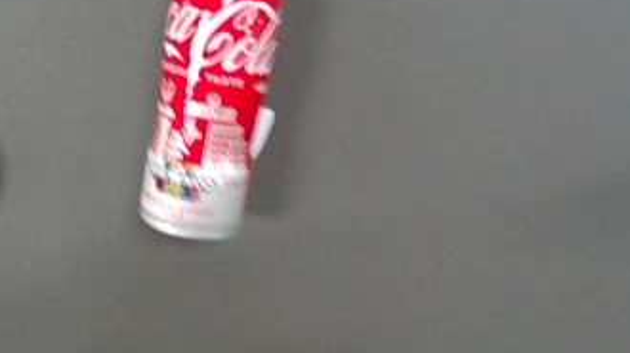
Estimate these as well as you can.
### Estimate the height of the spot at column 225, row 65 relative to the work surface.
4.6 cm

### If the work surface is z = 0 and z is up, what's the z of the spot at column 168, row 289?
0.0 cm

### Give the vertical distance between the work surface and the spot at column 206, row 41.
4.7 cm

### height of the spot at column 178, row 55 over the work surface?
4.4 cm

